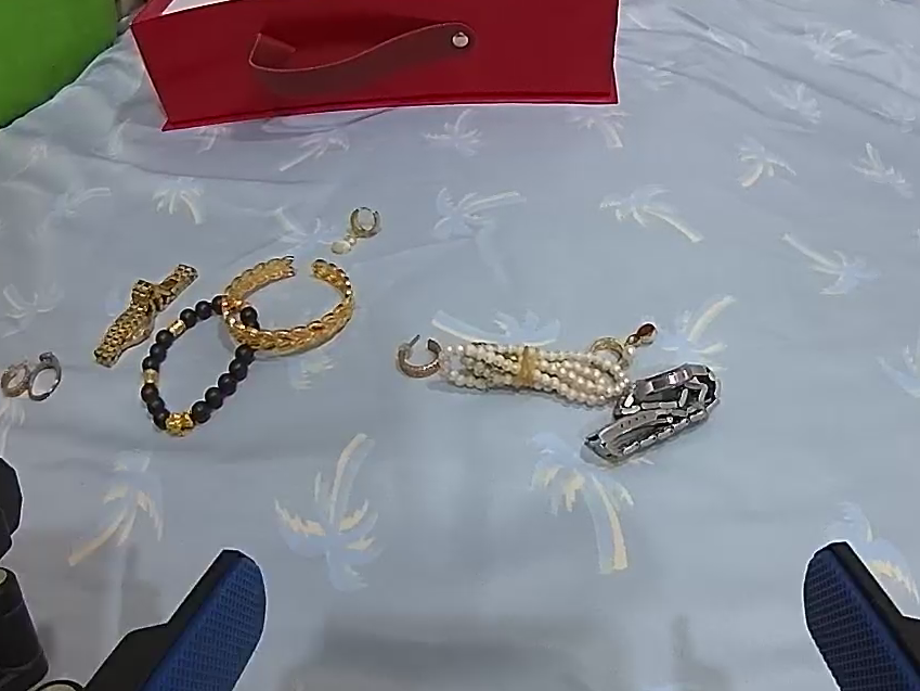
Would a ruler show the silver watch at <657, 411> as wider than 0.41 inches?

Yep.

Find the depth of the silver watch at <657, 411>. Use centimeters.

Looks like 24.0 centimeters.

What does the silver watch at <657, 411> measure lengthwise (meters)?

0.056 meters.

